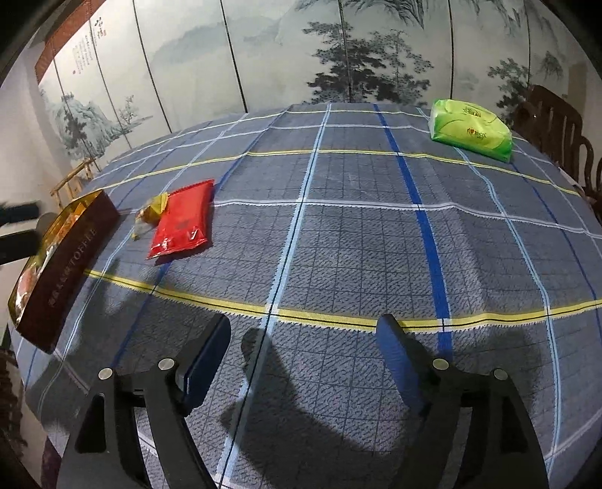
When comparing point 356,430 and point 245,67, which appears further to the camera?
point 245,67

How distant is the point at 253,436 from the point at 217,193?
23.0cm

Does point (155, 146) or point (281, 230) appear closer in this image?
point (281, 230)

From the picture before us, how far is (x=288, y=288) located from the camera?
0.146 m

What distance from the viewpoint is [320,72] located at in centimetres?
74.3

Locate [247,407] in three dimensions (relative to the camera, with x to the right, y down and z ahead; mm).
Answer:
(-29, 80, 100)

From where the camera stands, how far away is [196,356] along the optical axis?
7.4 cm

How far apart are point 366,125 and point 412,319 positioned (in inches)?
12.87

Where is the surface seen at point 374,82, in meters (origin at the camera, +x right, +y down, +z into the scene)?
(0.303, -0.725, 0.740)

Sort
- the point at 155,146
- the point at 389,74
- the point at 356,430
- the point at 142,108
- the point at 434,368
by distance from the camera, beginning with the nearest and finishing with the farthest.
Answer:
the point at 434,368 → the point at 356,430 → the point at 155,146 → the point at 389,74 → the point at 142,108

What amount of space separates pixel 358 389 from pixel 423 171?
223 mm

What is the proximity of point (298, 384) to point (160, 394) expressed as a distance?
72mm

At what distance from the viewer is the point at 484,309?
11.1 cm

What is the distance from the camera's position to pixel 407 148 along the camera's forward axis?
259 mm

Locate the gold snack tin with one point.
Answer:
[57, 263]

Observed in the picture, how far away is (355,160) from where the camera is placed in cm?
24.5

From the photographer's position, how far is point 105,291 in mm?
167

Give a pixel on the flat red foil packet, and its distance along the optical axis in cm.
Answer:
(183, 222), 19.0 cm

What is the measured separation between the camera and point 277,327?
0.424 ft
